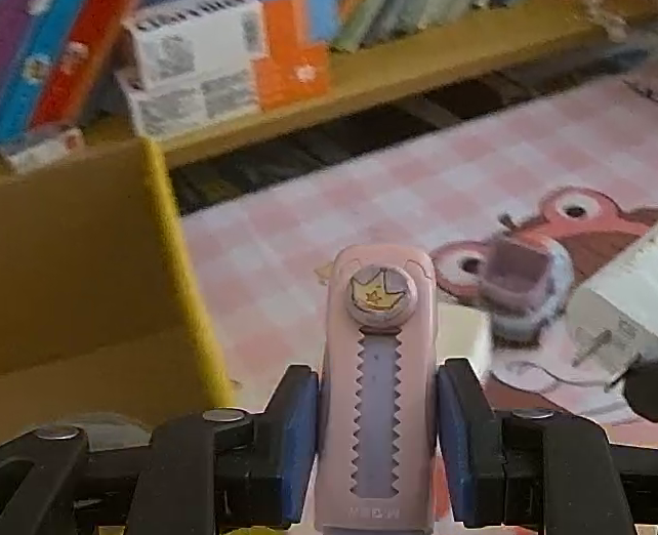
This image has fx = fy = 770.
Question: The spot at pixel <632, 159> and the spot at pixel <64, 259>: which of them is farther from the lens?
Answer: spot at pixel <632, 159>

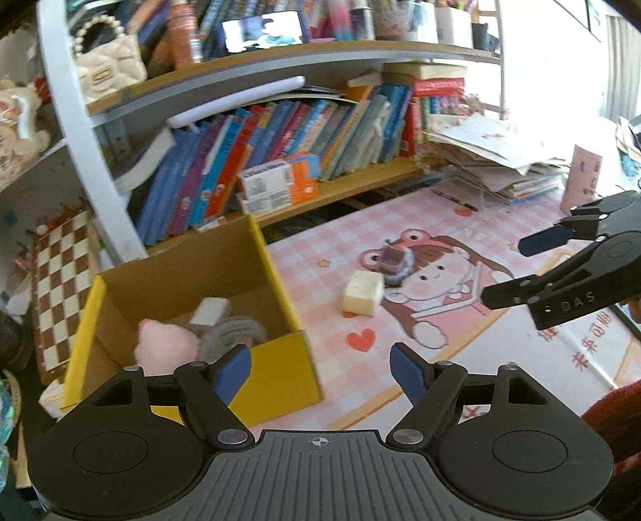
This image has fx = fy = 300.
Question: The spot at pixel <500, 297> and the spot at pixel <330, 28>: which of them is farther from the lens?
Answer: spot at pixel <330, 28>

